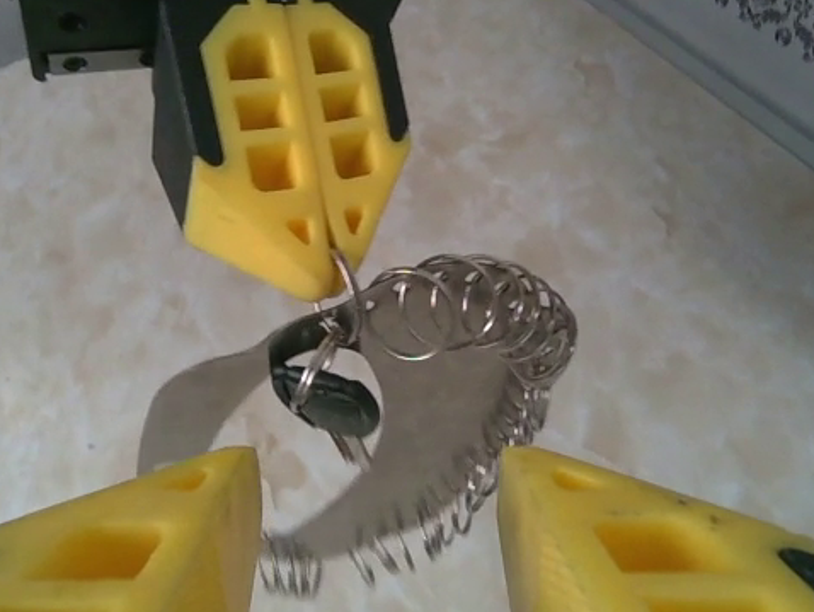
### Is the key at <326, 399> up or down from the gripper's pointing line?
Down.

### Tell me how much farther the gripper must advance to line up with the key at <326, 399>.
6 centimeters.

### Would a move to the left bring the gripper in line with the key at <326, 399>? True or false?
True.

